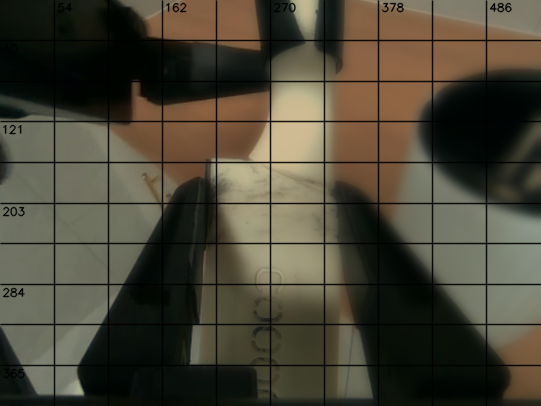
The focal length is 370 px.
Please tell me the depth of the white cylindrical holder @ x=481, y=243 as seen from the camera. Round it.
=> 24 cm.
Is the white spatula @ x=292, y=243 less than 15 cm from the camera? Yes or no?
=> Yes.
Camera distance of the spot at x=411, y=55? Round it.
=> 71 cm.
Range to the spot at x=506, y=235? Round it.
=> 23 cm.
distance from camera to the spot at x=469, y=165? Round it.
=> 25 cm.
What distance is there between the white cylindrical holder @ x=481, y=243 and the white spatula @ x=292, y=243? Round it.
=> 18 cm.
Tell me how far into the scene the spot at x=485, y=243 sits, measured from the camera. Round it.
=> 24 cm.
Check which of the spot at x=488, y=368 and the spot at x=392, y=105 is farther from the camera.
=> The spot at x=392, y=105.
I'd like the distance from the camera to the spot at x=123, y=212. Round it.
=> 117 cm.
